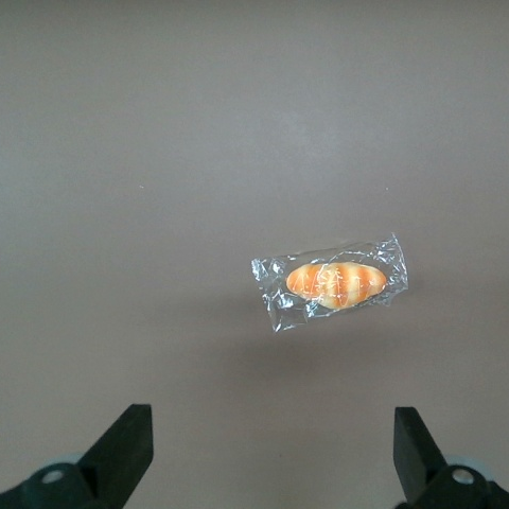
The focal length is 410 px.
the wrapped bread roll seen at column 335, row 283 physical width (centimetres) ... 6.2
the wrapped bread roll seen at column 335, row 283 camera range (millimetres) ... 527
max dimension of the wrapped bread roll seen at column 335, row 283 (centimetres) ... 12.7
